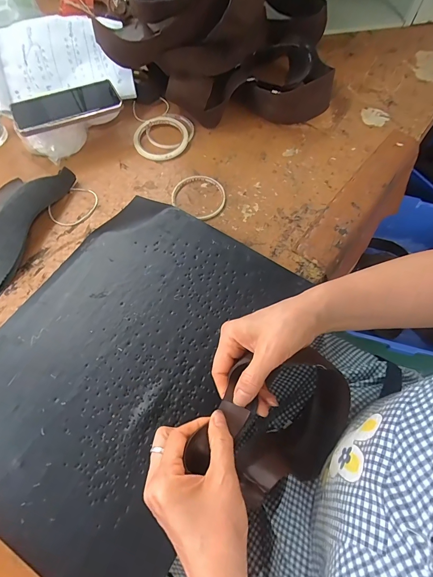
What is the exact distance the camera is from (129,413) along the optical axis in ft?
1.148

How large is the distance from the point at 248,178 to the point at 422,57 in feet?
1.712

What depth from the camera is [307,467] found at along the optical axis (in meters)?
0.383

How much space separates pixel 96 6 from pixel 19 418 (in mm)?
906

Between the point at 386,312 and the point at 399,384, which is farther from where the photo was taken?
the point at 399,384

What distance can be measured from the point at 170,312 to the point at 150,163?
279 millimetres

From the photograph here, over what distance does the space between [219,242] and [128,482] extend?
0.303 metres

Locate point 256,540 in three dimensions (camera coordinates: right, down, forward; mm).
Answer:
(50, 316, 397)

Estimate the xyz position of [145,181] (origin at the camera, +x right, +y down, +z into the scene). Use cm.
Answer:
(-11.6, -17.5, 51.8)

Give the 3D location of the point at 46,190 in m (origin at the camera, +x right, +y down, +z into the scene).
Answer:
(-0.253, -0.146, 0.470)

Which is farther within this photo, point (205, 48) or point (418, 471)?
point (205, 48)

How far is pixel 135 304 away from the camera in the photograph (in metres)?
0.404

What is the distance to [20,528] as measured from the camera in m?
0.304

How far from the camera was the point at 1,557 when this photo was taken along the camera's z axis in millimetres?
310

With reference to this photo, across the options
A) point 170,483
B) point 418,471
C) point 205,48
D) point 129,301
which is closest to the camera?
point 418,471

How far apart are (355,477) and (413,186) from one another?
1.232 metres

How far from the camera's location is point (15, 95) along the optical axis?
1.779 feet

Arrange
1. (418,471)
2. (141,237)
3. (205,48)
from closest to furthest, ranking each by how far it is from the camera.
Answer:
(418,471), (141,237), (205,48)

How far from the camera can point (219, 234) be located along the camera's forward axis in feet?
1.485

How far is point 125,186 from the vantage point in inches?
20.10

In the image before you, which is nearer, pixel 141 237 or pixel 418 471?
pixel 418 471

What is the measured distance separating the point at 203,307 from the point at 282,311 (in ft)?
0.424

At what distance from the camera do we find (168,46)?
511 mm
